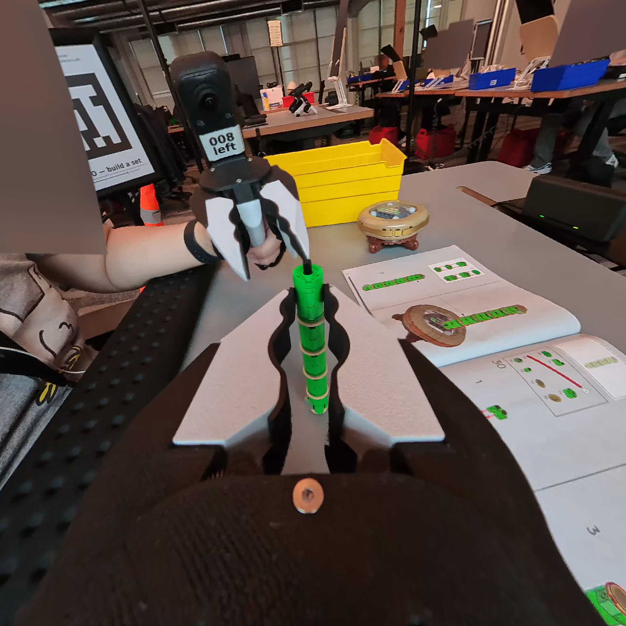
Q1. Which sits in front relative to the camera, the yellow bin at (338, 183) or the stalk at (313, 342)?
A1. the stalk

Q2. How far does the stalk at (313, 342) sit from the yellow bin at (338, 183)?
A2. 385 mm

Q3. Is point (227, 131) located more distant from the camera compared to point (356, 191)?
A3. no

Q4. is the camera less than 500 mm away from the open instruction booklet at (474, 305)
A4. yes

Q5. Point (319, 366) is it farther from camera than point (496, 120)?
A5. no

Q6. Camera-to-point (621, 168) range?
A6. 2270 mm

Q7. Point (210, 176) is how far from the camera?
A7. 261 mm

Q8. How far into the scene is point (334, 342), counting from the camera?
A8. 108 mm

